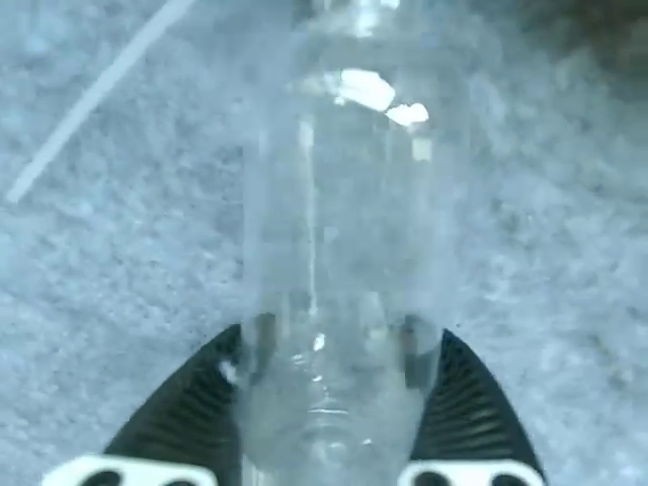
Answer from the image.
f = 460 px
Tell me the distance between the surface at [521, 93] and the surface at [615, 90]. About 1.9 centimeters, straight-line.
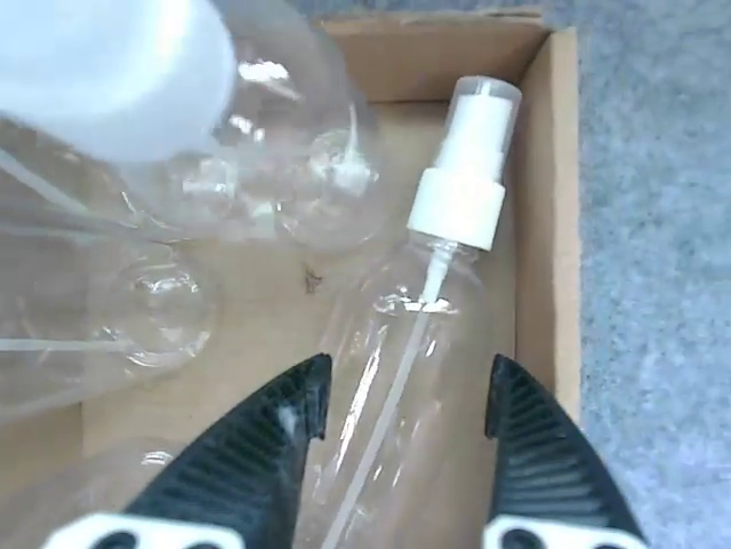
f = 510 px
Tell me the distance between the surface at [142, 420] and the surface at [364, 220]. About 9.6 centimeters, straight-line.
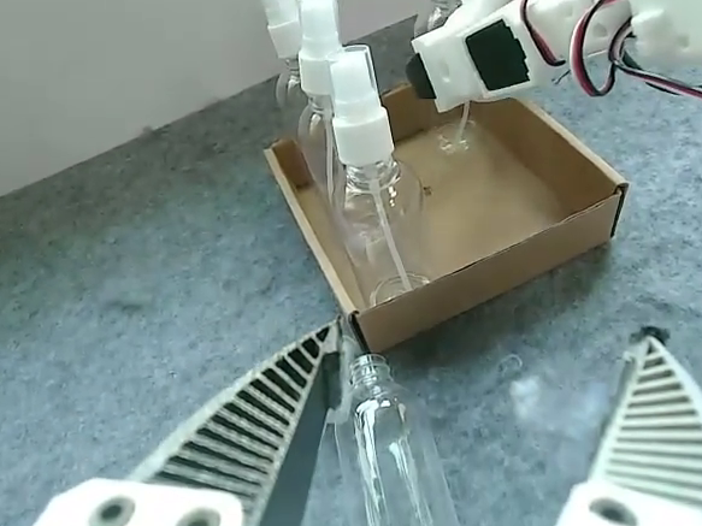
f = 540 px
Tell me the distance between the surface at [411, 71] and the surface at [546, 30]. About 8.3 centimeters, straight-line.
